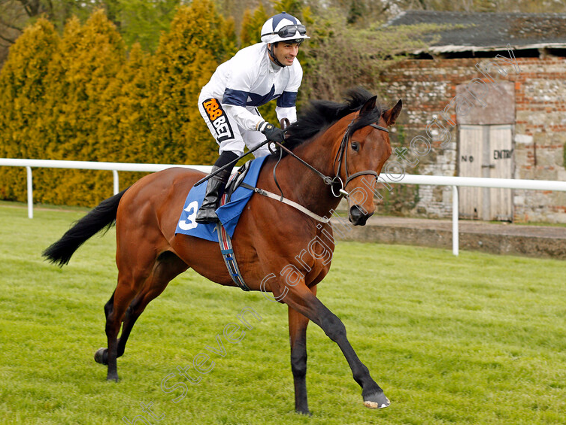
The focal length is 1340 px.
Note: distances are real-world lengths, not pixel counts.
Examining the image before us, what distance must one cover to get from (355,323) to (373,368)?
208cm

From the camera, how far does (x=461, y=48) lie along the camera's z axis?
23.2 meters

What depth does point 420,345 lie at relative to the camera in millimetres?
9399

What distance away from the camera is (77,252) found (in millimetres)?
15817

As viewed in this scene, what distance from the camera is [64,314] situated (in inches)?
425

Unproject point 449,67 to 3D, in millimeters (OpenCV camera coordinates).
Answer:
(2859, -2497, 23149)

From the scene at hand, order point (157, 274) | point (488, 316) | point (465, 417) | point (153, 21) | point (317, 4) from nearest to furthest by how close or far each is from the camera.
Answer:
point (465, 417) < point (157, 274) < point (488, 316) < point (317, 4) < point (153, 21)

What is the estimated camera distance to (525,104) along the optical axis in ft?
73.7

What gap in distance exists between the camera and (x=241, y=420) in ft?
22.4

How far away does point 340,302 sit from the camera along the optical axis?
11.7m

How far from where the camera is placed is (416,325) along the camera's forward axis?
10501 millimetres

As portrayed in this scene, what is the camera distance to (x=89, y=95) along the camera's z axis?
2441 cm

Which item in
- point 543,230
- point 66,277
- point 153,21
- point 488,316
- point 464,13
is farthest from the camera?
point 153,21

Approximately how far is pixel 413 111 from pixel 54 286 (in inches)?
482

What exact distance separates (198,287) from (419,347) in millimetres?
3943

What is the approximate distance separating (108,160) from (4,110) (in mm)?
3473

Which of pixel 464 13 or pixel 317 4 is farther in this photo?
pixel 464 13

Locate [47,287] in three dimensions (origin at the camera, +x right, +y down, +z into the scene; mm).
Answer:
(-2179, 696, 12428)

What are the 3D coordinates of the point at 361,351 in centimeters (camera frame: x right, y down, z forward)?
(53, 94, 912)

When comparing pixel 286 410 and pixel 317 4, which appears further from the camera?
pixel 317 4

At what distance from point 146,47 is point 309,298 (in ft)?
101

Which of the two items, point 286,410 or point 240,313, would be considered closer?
point 286,410

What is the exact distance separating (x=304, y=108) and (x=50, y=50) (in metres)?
19.2
